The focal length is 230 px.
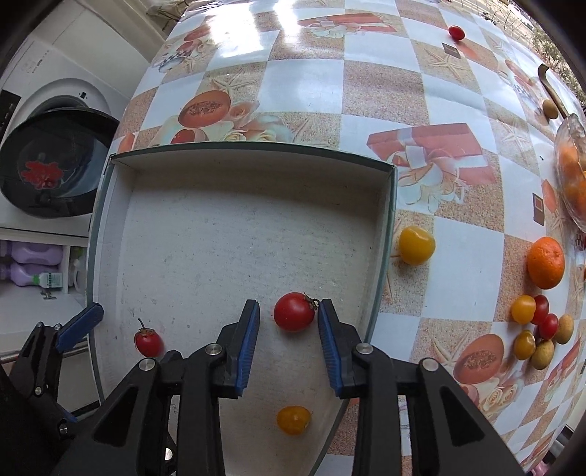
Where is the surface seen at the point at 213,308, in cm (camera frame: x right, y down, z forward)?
(-4.8, 3.8, 13.9)

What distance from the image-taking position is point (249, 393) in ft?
0.431

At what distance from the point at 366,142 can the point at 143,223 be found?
0.179 m

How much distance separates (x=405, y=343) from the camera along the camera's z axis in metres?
0.117

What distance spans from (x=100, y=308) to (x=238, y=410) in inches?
5.52

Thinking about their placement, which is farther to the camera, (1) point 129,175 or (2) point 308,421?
(1) point 129,175

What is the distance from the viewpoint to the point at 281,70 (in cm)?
14.3

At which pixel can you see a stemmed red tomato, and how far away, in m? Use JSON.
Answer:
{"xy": [148, 341], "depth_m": 0.131}

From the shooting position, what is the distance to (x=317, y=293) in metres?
0.127

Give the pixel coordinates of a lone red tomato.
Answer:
(456, 32)

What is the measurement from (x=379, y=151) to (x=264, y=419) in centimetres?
20.0

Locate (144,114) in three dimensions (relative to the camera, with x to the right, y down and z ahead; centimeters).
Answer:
(-15.5, -14.7, 17.4)

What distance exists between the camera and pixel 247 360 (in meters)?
0.079

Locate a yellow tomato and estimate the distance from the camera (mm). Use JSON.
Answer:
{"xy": [416, 244], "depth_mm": 103}

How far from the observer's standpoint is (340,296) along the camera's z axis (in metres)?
0.125

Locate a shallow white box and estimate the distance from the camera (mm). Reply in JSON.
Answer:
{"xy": [256, 164], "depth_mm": 128}

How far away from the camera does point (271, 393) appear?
0.129 metres

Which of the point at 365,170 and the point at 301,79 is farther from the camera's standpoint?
the point at 301,79

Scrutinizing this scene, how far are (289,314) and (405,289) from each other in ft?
0.230

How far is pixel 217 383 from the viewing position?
0.064 metres

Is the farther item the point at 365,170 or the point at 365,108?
the point at 365,108
